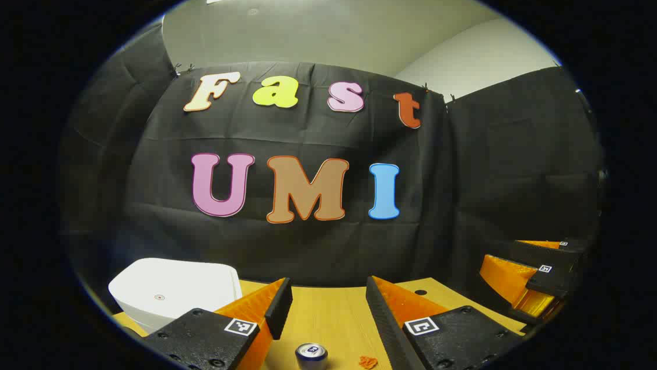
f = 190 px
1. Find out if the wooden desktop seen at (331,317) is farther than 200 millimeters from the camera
Yep.
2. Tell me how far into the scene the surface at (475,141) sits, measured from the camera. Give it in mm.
689 millimeters.
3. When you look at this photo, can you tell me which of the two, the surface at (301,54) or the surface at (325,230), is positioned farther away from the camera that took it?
The surface at (301,54).
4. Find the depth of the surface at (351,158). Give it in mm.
755 millimeters.
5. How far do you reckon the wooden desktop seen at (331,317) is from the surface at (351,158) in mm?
676 millimeters.
